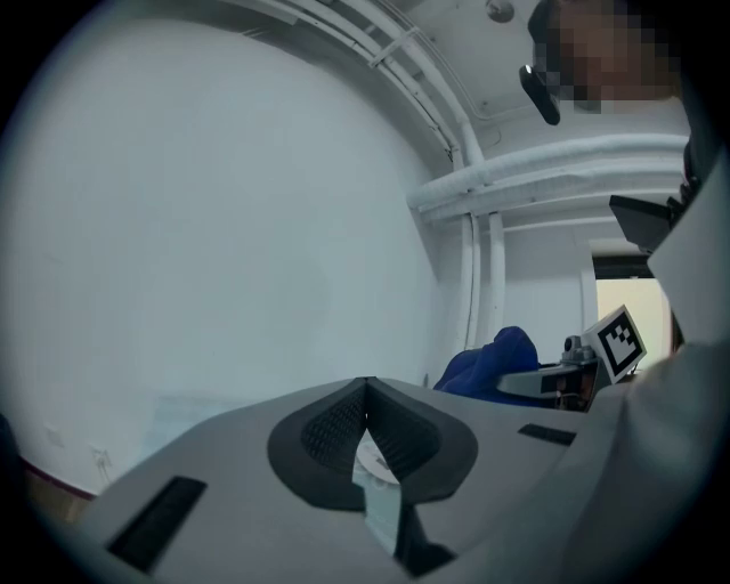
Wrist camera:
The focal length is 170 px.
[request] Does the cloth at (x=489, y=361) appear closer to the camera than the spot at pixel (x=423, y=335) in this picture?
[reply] yes
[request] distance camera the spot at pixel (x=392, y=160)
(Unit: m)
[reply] 1.060 m
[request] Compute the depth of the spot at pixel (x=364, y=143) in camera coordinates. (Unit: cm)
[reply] 88.4 cm
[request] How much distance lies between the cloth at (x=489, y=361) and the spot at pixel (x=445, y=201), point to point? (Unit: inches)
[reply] 49.7 in
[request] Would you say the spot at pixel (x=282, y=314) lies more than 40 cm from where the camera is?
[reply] yes
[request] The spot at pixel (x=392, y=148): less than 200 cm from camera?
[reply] yes
